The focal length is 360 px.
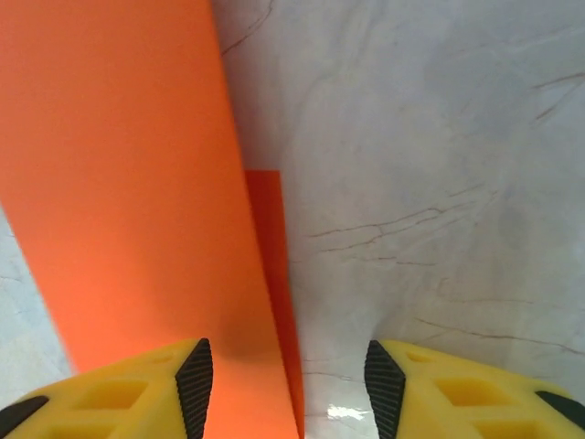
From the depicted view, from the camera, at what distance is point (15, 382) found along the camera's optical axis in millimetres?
226

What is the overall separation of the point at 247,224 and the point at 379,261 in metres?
0.03

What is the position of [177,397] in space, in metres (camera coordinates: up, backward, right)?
(-0.035, -0.070, -0.022)

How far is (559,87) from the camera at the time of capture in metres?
0.06

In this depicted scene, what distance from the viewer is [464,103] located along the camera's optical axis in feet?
0.21

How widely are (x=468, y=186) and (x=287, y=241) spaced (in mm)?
44

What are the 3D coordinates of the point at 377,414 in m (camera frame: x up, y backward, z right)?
(-0.050, -0.092, 0.023)

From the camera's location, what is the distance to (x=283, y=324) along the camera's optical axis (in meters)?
0.10

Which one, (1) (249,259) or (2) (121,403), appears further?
(1) (249,259)

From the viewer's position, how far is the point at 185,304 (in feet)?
0.34

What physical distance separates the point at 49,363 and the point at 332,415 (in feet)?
0.54

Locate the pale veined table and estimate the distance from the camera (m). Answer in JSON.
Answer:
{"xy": [439, 137], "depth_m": 0.068}

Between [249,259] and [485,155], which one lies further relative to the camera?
[249,259]

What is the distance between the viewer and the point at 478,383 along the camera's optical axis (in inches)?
2.73

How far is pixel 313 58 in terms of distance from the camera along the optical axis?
74 mm

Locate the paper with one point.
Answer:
(128,183)

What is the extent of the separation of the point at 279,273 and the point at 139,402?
0.04 m

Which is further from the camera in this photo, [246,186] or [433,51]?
[246,186]

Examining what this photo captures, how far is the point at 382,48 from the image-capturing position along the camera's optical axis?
0.07m
